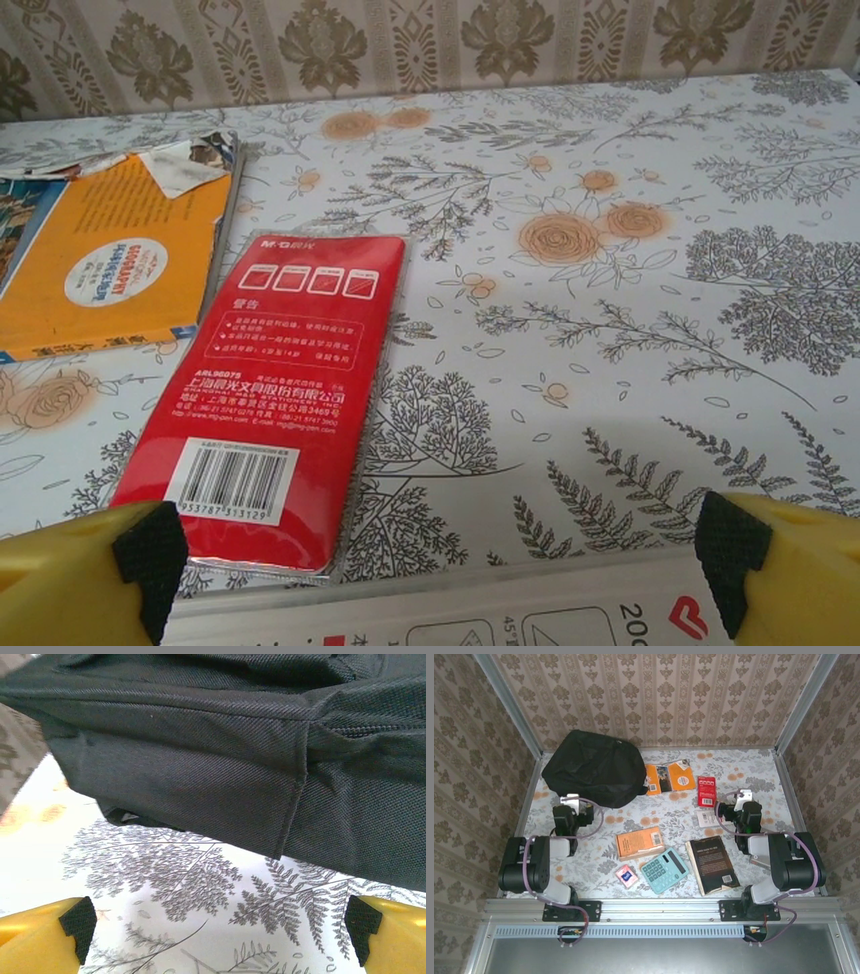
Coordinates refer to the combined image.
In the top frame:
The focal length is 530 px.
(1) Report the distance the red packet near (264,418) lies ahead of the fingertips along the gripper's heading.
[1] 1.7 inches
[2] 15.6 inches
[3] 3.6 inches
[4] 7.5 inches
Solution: [3] 3.6 inches
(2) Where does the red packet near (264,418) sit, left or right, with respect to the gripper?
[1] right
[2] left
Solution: [2] left
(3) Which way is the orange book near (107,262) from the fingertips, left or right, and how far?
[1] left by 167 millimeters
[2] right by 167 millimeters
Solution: [1] left by 167 millimeters
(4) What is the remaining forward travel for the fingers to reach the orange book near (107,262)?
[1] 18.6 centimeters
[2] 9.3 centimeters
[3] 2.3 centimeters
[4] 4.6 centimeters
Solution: [1] 18.6 centimeters
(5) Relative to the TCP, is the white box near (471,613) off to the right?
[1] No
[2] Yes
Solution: [2] Yes
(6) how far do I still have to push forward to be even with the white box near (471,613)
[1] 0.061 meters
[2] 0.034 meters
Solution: [2] 0.034 meters
